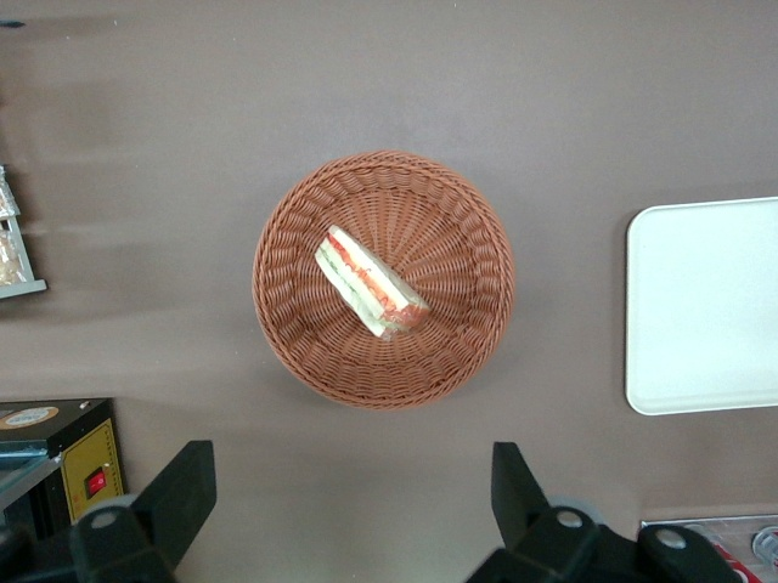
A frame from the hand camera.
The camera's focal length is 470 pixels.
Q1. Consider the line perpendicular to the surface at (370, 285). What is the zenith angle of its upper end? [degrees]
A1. approximately 44 degrees

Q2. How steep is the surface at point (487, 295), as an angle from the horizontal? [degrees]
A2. approximately 59 degrees

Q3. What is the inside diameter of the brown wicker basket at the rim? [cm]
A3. approximately 27.4 cm

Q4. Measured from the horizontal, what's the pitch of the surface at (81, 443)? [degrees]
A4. approximately 88 degrees

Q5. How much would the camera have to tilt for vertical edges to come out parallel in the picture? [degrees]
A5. approximately 80 degrees

